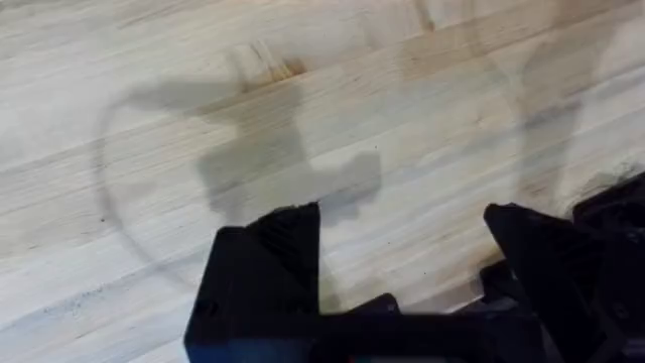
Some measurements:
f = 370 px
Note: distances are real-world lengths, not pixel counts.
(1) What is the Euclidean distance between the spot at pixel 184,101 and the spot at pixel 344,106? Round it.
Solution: 17 cm.
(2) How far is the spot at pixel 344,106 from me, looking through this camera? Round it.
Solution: 42 cm.
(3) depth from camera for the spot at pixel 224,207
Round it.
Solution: 40 cm.
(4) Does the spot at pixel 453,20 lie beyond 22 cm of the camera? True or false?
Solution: True.
